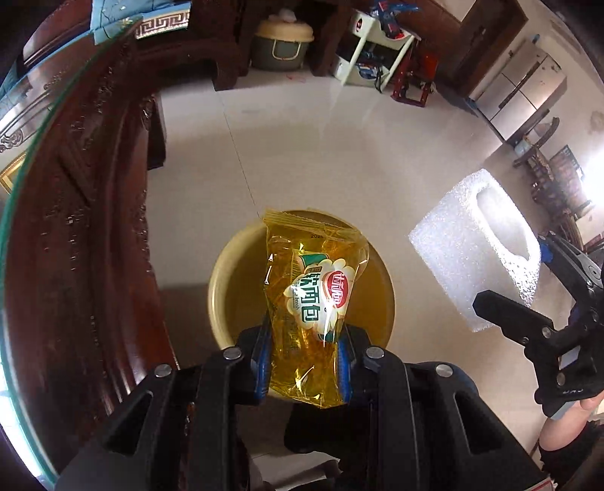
Point to a yellow snack wrapper, then give the depth in inches. Not visible? Then just say "none".
column 313, row 291, 4.1 in

Locate a round yellow bin and estimate the distance from the camera (inches). Not visible? Then just say "none".
column 227, row 287, 13.3 in

Say which is more distant from the camera: the spot at pixel column 367, row 80 or the spot at pixel column 284, row 58.
The spot at pixel column 367, row 80.

What depth would a depth sensor at the camera report for the foam block? In inches, please. Not visible? Then just say "none".
3.7 in.

